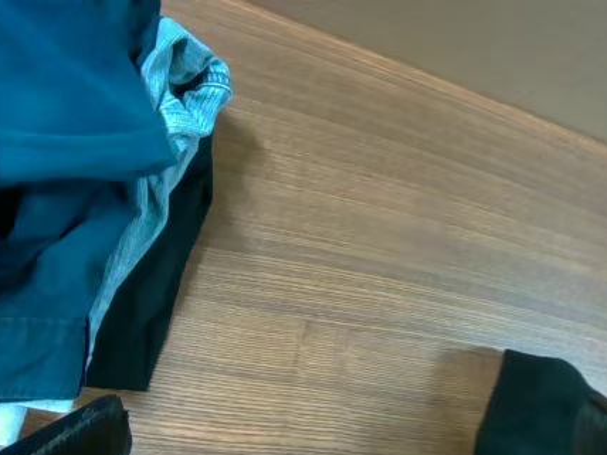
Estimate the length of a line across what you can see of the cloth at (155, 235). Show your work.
Actual span ≈ 22.6 cm
Edges: (124, 389), (196, 40)
Apparent span = √((196 − 124)² + (389 − 40)²) = 356 px
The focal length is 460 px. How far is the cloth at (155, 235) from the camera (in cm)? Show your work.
Distance = focal length × actual span / apparent span = 460 × 22.6 / 356 = 29.2 cm
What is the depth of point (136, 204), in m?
0.271
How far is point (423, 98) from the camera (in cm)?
47.1
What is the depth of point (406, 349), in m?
0.389
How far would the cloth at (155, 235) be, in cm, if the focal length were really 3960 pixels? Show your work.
Distance = focal length × actual span / apparent span = 3960 × 22.6 / 356 = 251.4 cm
